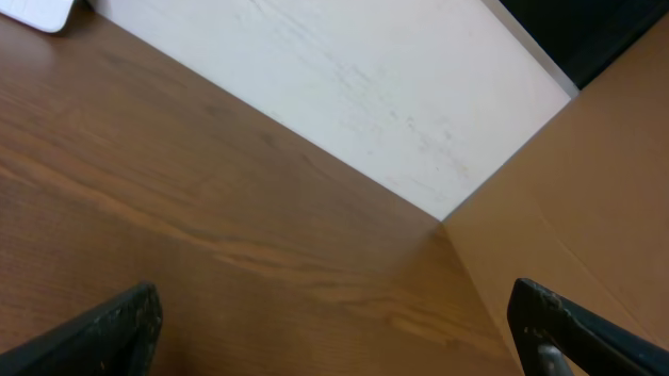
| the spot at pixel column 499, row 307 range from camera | 57.7cm |
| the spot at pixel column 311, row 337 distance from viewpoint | 30.7cm |
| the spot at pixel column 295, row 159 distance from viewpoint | 54.0cm |
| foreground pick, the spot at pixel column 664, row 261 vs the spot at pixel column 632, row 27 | the spot at pixel column 664, row 261 |
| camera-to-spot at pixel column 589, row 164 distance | 57.0cm |
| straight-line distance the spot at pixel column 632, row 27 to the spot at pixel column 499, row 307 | 53.4cm |
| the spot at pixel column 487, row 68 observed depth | 60.0cm |
